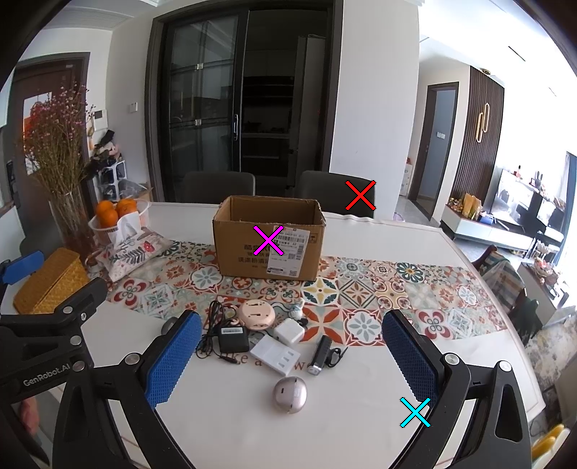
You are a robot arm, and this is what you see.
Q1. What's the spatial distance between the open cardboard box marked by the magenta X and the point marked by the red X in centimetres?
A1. The distance is about 68.8 centimeters.

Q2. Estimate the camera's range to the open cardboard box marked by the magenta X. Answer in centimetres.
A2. The camera is 46.2 centimeters from the open cardboard box marked by the magenta X.

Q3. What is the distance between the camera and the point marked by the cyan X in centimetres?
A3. The depth is 25.8 centimeters.

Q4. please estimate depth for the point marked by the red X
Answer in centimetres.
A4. Around 99.4 centimeters.

